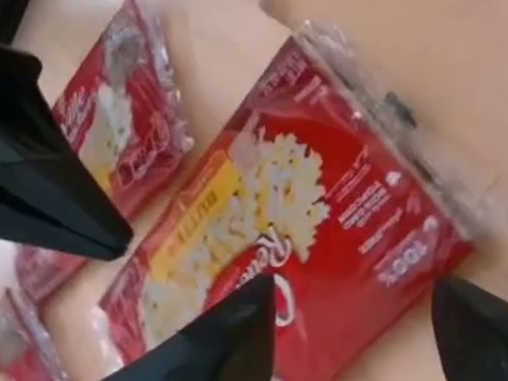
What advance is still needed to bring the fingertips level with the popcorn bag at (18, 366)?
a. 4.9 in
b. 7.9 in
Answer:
a
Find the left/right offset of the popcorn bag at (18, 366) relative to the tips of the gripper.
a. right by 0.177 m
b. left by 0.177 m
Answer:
b
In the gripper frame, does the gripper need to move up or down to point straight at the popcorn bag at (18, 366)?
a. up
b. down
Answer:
b
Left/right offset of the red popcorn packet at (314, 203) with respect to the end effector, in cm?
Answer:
Left by 1.1 cm
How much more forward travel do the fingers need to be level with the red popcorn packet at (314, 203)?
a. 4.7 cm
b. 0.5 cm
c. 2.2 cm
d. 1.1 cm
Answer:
a
